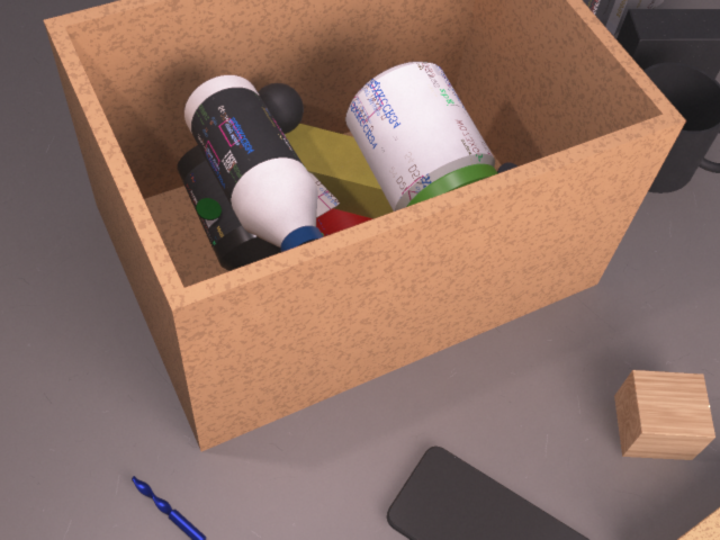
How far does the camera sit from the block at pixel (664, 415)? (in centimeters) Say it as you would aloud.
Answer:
seventy-one centimetres
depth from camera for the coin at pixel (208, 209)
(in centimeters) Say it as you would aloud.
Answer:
seventy-one centimetres
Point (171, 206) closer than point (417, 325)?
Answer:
no
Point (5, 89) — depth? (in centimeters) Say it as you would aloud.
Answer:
ninety-one centimetres
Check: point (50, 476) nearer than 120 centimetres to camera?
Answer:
yes
